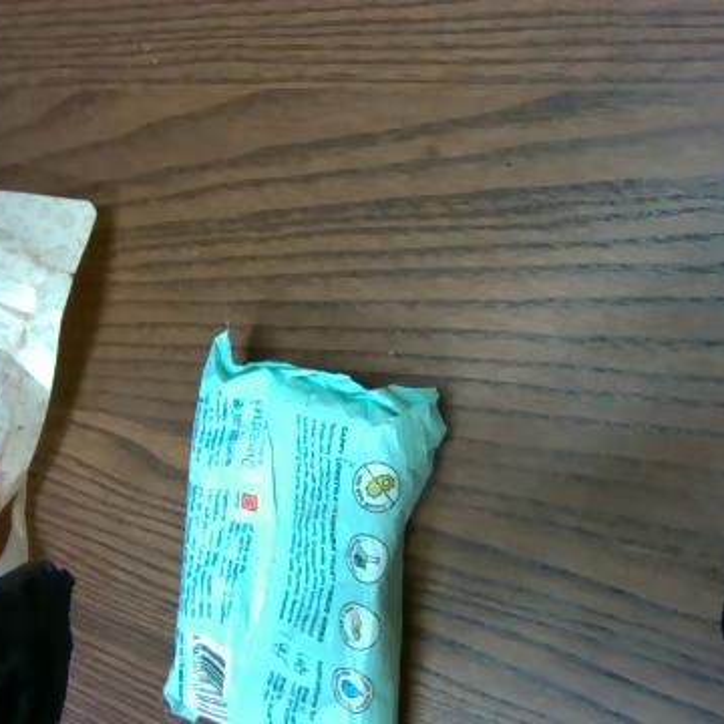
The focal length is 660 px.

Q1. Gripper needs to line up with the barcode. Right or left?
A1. Left

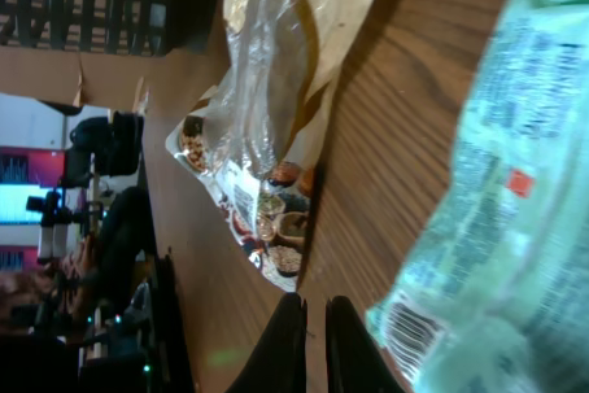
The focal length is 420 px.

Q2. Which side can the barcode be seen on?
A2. Right

